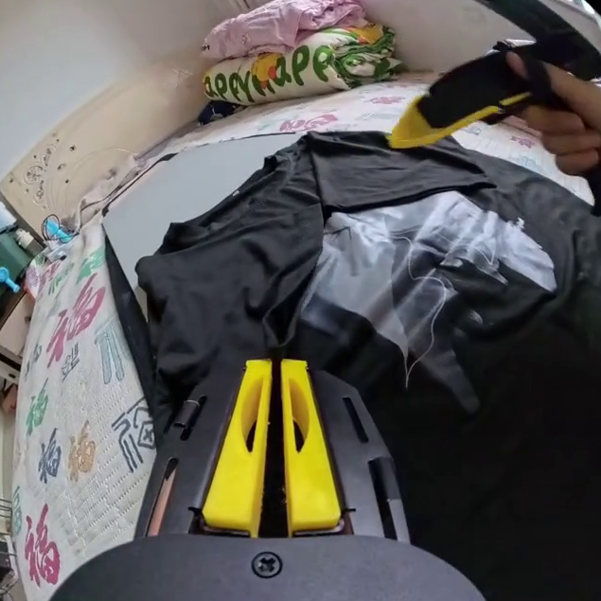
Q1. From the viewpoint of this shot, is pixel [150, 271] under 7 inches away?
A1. No

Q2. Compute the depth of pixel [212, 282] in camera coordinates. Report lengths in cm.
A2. Approximately 31.5 centimeters

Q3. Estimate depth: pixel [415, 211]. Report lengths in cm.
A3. Approximately 28.6 centimeters

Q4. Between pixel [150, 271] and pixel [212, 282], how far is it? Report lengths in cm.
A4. Approximately 11.5 centimeters

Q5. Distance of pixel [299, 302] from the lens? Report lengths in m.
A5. Approximately 0.253 meters

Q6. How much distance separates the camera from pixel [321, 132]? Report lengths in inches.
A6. Approximately 20.2 inches

